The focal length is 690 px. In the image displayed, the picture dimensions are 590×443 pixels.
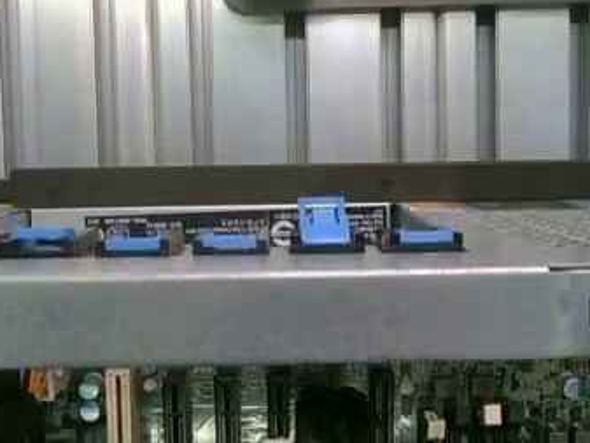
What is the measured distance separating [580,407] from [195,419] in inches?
6.09

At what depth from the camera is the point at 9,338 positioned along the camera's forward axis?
12.2 centimetres

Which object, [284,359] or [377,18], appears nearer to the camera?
[284,359]

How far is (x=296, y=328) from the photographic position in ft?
0.403

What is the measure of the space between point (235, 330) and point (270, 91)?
17.9cm

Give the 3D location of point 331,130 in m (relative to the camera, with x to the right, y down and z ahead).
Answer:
(0.015, -0.038, 0.286)

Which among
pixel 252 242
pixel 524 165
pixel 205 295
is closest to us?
pixel 205 295

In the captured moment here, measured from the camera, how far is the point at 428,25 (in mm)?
284

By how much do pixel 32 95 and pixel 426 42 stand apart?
6.51 inches

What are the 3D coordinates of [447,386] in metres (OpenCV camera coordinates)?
(0.060, 0.065, 0.274)

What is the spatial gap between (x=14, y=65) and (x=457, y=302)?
0.231m

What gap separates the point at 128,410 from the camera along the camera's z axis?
26.5 cm

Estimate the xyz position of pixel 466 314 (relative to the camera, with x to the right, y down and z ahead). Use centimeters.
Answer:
(3.0, 1.6, 12.3)

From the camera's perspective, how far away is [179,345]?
4.83 inches

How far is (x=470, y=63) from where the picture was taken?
28.5cm

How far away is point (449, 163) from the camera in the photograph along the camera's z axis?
0.900ft

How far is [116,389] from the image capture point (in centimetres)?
26.5

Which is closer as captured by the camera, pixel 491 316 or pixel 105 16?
pixel 491 316

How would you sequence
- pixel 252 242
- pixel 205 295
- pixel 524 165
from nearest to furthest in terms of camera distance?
1. pixel 205 295
2. pixel 252 242
3. pixel 524 165

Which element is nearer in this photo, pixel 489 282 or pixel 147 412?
pixel 489 282

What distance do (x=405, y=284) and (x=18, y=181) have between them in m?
0.207

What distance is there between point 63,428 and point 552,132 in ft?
0.769

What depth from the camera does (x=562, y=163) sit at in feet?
0.894
